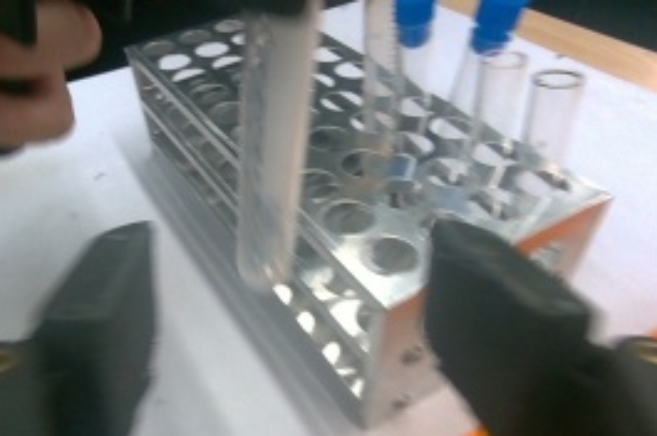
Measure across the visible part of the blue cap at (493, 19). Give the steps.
Real size ~ 1.4 cm
Edges: (476, 15), (514, 25)
Size in pixels = sqrt((514 - 476)**2 + (25 - 15)**2) = 39 px
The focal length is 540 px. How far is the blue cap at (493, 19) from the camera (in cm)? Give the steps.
Depth = focal length * real size / size in pixels = 540 * 1.4 / 39 = 19.4 cm
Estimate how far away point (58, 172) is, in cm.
35.8
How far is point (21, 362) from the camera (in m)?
0.069
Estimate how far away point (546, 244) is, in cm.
18.9
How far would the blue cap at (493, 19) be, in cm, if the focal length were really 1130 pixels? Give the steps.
Depth = focal length * real size / size in pixels = 1130 * 1.4 / 39 = 40.6 cm
